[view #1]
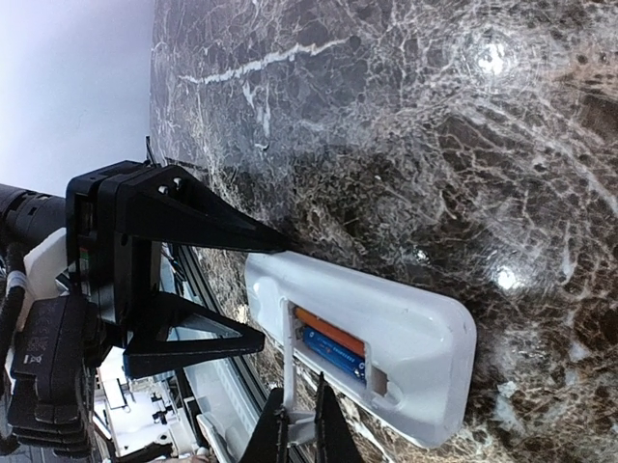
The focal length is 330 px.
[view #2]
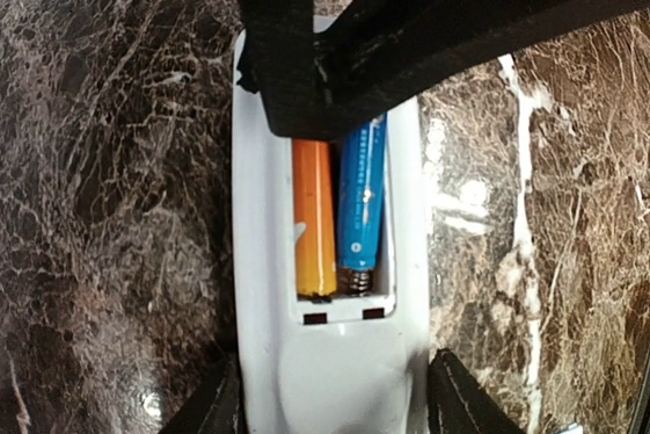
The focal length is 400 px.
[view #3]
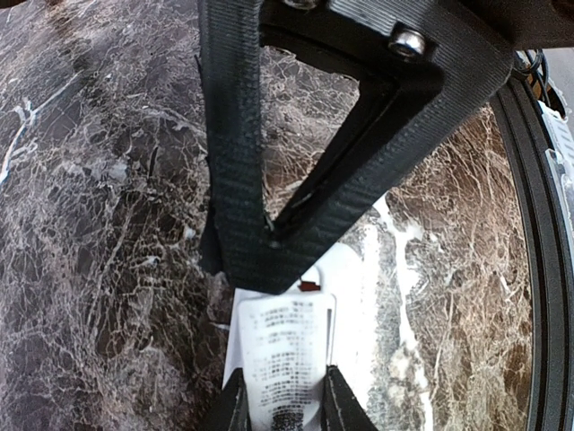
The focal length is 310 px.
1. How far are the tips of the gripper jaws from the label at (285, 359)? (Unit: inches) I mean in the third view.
0.8 inches
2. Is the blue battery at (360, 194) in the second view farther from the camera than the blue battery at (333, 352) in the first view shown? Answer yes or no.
No
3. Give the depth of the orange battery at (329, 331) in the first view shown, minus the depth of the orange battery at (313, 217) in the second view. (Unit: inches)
1.0 inches
